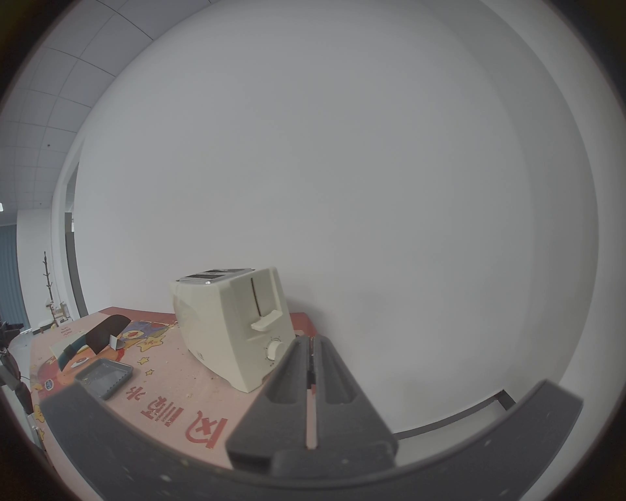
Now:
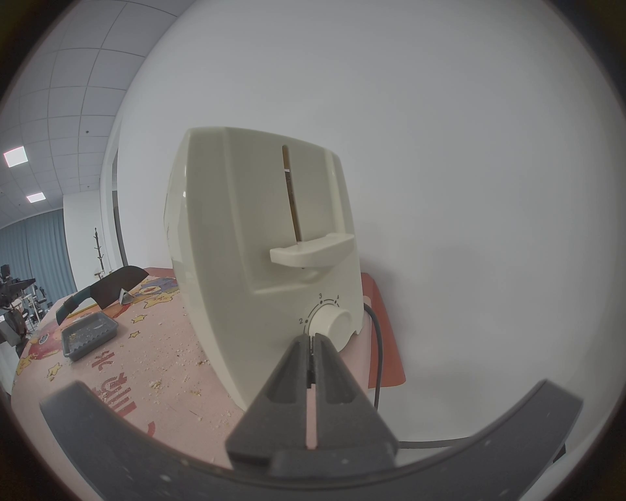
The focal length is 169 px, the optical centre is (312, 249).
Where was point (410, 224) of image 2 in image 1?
[328, 279]
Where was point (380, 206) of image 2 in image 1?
[308, 269]
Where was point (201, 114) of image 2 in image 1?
[169, 176]
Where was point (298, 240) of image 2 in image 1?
[260, 316]
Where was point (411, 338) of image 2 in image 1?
[341, 352]
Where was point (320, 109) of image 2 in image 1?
[267, 198]
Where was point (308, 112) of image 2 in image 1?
[259, 199]
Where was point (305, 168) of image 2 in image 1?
[260, 282]
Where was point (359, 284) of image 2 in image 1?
[289, 327]
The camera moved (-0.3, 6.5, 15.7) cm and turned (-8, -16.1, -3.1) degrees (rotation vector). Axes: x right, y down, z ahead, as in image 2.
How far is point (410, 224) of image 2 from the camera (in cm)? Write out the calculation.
Same point in image 1: (328, 279)
Lens distortion: too large to triangulate
Depth ≈ 25.5 cm
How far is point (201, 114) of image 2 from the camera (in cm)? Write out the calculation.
Same point in image 1: (169, 176)
Lens distortion: too large to triangulate
Depth ≈ 37.5 cm
